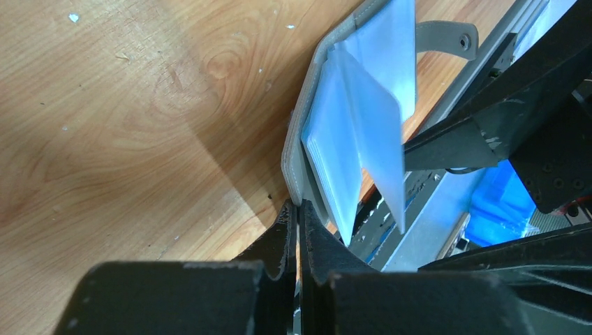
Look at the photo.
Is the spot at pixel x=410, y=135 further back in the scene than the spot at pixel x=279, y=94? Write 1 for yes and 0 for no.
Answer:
1
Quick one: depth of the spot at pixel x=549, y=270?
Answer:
11.6 cm.
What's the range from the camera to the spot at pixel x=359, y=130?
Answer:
15.8 cm.
